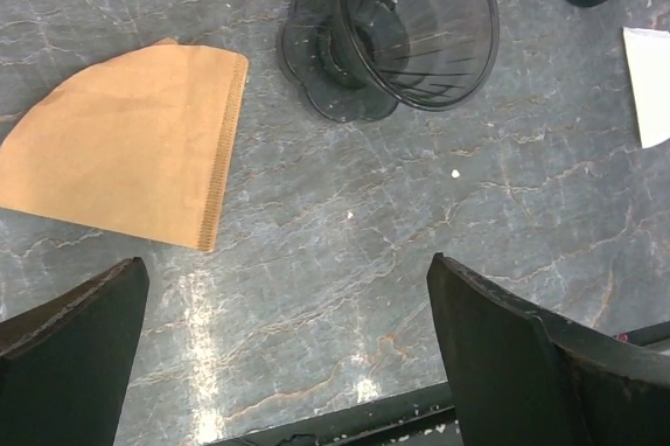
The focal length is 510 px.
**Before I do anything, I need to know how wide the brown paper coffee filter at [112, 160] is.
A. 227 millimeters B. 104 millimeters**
B.

